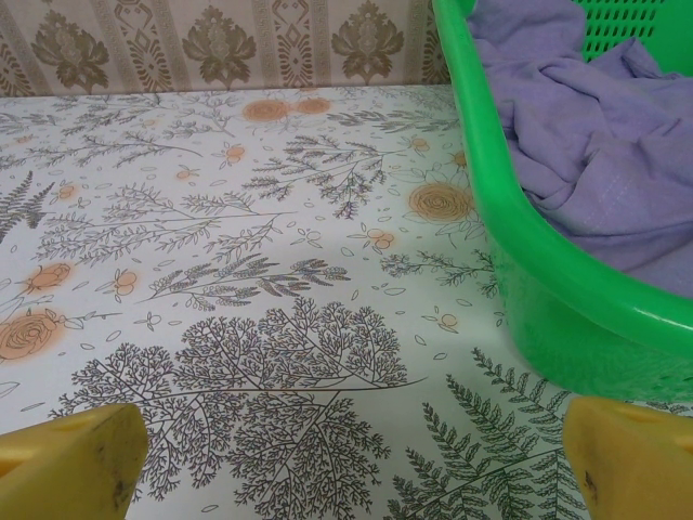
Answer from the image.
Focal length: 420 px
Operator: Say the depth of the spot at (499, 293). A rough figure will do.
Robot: 21 cm
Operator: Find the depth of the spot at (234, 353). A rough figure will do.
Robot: 20 cm
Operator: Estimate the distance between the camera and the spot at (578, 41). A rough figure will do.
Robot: 34 cm
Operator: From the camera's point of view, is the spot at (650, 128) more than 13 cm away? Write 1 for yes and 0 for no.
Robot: 1
